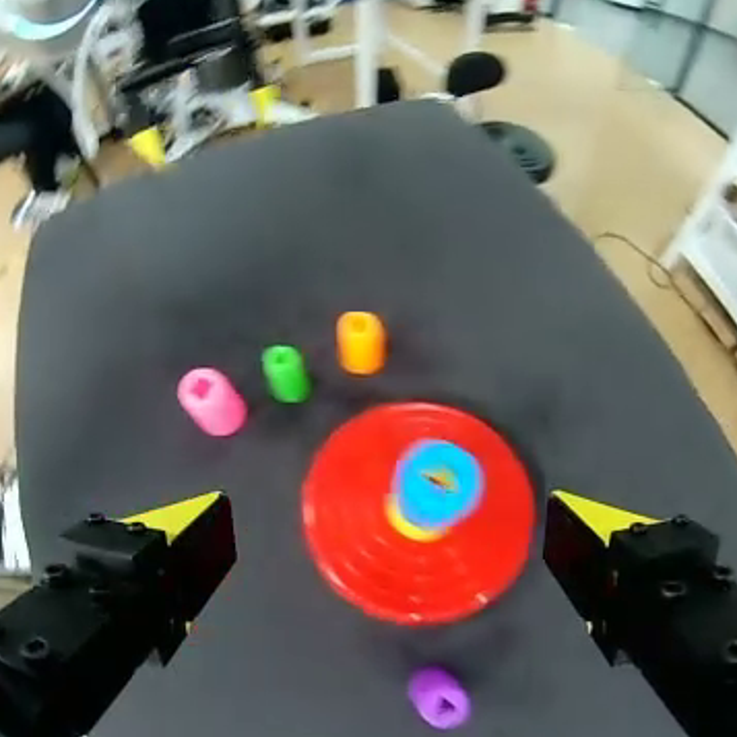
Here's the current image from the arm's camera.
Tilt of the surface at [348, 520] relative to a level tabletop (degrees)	3
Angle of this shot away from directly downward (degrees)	28
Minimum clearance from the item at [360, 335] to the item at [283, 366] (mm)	33
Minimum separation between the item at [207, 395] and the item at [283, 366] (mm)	23
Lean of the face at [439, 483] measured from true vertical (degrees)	75
